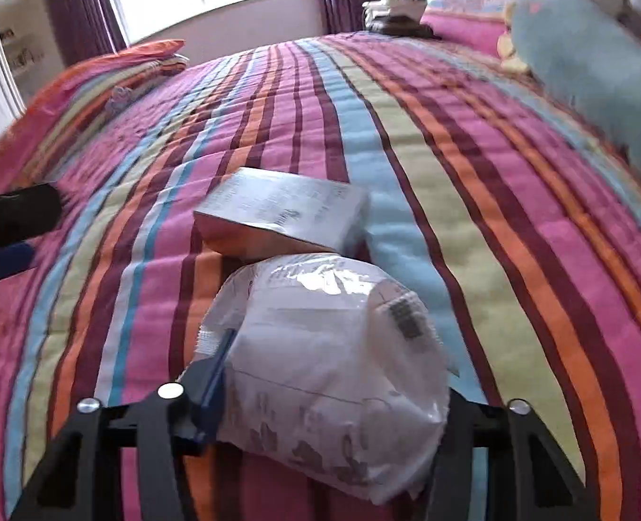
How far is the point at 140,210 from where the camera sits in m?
0.208

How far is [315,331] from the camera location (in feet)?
0.265

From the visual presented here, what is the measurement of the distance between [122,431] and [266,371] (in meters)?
0.048

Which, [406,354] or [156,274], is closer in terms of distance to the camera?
[406,354]

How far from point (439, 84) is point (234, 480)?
44.2 centimetres

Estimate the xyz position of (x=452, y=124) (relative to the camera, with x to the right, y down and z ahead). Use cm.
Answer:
(12.6, -12.8, 23.3)

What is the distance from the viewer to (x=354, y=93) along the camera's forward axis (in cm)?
30.8

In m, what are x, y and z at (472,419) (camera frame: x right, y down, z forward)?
(0.043, 0.044, 0.064)

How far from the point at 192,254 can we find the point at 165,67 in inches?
43.26

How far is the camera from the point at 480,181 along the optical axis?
0.175 meters

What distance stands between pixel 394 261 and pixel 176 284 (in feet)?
0.391

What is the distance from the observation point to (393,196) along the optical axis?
172 mm

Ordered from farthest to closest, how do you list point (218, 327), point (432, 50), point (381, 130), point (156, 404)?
point (432, 50) > point (381, 130) > point (218, 327) > point (156, 404)

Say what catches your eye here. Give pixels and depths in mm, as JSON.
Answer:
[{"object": "striped bedspread", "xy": [464, 216], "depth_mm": 155}, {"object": "white plastic bag", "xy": [332, 368], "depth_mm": 74}, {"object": "small cardboard box", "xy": [285, 215], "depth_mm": 130}]

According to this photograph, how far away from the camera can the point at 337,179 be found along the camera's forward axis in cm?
19.0

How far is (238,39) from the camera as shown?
1.825 m

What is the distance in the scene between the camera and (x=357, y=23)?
167.3 cm

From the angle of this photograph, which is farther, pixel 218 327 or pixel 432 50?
pixel 432 50
